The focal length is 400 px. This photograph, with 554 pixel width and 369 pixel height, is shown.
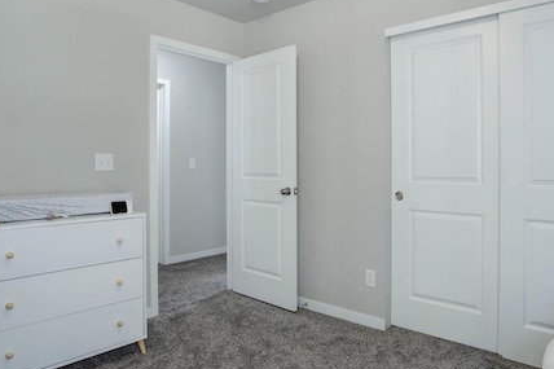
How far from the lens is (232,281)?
11.4 feet

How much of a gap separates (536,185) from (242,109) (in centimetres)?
219

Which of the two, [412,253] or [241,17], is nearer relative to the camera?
[412,253]

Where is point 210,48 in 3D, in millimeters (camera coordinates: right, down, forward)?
(-528, -1107, 3240)

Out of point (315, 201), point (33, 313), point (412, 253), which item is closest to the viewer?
point (33, 313)

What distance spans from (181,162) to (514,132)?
3423 mm

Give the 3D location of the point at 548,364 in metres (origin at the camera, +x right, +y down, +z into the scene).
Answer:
(0.95, 0.63, 1.34)

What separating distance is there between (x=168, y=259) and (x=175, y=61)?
2136mm

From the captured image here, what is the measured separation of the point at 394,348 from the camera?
2299 millimetres

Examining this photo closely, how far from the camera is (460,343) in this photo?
2312mm

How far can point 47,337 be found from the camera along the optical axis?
2.07m

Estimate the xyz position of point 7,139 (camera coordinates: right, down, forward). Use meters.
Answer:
(-1.48, -0.26, 2.35)

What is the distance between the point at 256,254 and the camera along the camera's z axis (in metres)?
3.23

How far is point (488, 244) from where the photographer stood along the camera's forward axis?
7.15 feet

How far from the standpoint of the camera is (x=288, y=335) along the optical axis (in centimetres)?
254

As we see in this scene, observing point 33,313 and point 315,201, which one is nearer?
point 33,313

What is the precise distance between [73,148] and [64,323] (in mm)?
1042

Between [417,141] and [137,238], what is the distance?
1.77 metres

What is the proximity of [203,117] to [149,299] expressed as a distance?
2.36 m

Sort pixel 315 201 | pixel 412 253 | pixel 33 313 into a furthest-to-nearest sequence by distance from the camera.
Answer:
pixel 315 201 → pixel 412 253 → pixel 33 313

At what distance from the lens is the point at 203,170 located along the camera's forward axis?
473 cm

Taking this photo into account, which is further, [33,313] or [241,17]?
[241,17]

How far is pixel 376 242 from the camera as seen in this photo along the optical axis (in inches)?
104
